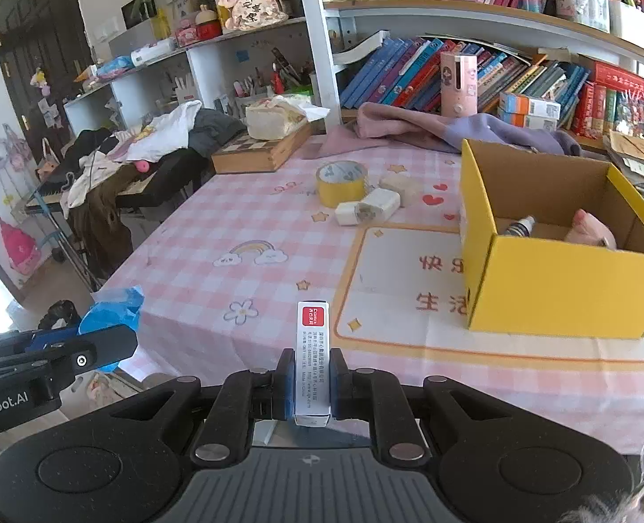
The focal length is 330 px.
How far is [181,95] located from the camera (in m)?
0.941

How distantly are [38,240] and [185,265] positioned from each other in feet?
7.680

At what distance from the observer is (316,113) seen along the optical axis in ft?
2.018

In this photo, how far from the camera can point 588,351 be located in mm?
255

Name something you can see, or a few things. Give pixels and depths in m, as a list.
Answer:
- open yellow cardboard box (559, 284): 0.237 m
- red label (313, 317): 0.139 m

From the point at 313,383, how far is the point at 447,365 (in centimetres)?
21.3

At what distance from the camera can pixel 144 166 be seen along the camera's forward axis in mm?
748

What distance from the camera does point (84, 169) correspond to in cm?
76.8

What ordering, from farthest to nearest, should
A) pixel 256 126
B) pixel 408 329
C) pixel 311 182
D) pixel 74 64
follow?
pixel 74 64 > pixel 256 126 > pixel 311 182 > pixel 408 329

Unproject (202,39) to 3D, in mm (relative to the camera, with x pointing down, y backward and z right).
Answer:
(-640, -742, -330)

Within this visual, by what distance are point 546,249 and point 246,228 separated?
1.340ft

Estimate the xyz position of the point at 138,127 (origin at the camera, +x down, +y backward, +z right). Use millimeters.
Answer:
(-417, -838, -555)

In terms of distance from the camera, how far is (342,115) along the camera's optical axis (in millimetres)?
771

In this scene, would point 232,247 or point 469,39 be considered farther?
point 469,39

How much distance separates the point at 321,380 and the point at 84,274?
4.360ft

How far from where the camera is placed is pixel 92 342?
0.426 feet

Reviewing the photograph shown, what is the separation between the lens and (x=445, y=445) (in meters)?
0.063

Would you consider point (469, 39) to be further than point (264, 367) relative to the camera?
Yes
